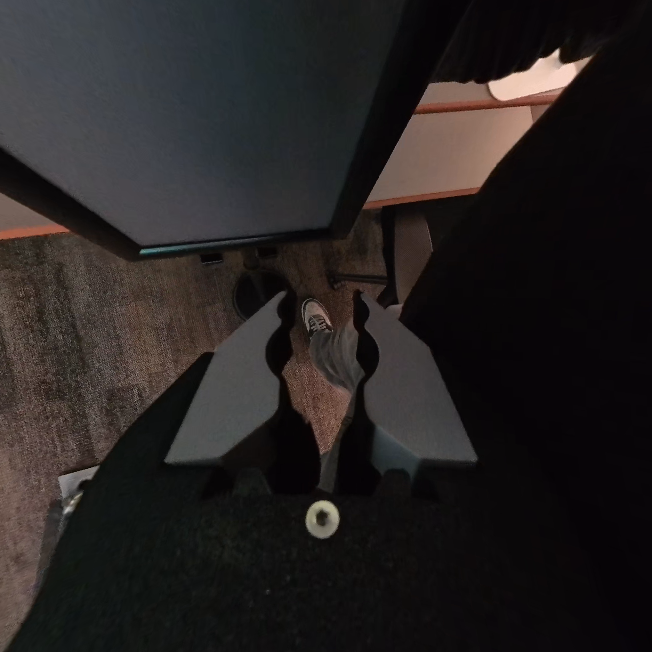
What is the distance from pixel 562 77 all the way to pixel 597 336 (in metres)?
0.855

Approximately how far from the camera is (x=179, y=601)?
1.61 inches

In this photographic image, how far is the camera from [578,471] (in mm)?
94

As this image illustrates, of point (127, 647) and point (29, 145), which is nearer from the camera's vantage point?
point (127, 647)

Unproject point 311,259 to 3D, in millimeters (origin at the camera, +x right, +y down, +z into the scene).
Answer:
(-67, -283, 1195)

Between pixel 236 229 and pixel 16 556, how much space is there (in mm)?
1529

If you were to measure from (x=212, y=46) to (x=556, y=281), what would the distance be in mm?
176

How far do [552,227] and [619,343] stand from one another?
0.054 m

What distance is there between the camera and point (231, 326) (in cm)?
113.4

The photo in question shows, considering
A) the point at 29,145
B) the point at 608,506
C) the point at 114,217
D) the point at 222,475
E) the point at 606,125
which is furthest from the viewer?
the point at 114,217

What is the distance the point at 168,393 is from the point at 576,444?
0.133m

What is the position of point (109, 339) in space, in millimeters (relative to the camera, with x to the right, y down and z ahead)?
(-822, 50, 1058)

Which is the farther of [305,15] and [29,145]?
[29,145]

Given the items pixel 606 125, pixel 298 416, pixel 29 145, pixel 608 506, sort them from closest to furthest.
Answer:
pixel 608 506
pixel 606 125
pixel 29 145
pixel 298 416

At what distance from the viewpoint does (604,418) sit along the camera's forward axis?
0.091 metres

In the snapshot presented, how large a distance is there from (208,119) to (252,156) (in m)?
0.035

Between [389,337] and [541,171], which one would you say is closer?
[389,337]

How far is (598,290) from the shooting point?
0.325 ft

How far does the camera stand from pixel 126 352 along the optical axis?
3.500 feet

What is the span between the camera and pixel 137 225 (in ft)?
0.811

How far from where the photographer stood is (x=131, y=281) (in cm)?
107.4

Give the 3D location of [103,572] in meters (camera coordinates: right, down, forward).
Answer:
(-0.036, 0.040, 0.046)

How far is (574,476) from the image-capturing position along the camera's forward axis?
0.094 m
